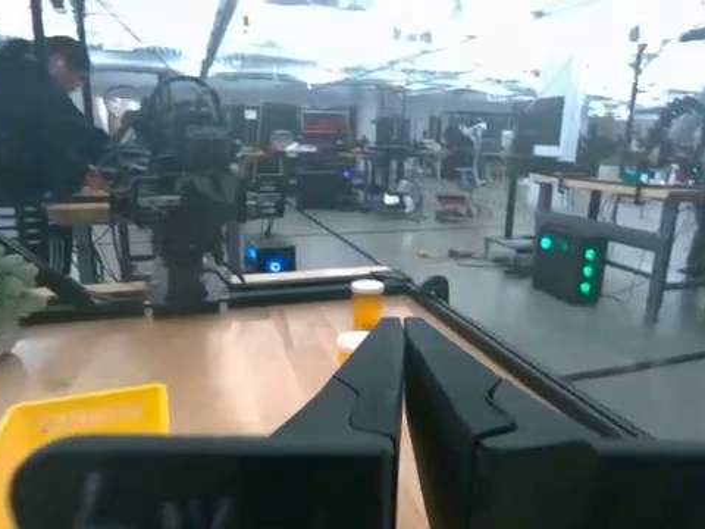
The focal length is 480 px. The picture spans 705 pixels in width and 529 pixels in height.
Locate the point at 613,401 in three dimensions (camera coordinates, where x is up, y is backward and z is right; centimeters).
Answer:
(-62.9, -217.8, 119.6)

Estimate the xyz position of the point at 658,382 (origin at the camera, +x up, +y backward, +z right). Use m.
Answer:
(-0.587, -2.355, 1.522)

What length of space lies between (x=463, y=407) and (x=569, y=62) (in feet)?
15.253

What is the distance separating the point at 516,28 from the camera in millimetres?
4677

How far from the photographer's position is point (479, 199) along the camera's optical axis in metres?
5.049

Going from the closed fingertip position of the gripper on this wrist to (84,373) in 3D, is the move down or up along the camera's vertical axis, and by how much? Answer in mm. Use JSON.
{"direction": "down", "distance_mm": 103}

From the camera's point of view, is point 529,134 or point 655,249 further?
point 529,134

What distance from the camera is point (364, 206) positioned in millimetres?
5046

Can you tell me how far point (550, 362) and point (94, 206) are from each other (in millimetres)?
2295

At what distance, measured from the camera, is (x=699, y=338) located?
288.6 centimetres

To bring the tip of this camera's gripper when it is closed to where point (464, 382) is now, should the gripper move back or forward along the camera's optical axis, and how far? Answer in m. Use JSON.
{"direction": "back", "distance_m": 0.038}

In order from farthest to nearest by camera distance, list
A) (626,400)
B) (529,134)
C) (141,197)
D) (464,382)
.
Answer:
1. (529,134)
2. (626,400)
3. (141,197)
4. (464,382)

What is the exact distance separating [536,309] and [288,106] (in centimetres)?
297.2

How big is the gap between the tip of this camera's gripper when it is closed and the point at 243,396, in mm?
419

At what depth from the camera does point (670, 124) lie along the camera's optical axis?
3.369 metres

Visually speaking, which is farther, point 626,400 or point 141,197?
point 626,400

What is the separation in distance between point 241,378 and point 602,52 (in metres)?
4.335

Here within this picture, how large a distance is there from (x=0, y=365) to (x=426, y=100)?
4.828m

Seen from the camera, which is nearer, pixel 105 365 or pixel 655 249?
pixel 105 365

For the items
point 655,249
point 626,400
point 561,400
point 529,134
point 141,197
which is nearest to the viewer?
point 561,400

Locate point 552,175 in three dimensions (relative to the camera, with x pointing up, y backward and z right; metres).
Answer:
(0.755, -4.033, 1.701)

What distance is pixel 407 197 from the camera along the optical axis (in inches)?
199.70

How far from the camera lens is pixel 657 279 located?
3.214 meters

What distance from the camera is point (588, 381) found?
2.356m

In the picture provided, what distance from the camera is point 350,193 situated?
16.363 ft

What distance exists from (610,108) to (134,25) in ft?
12.786

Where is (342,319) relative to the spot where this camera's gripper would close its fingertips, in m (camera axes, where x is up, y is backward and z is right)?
(-0.063, -0.596, -0.025)
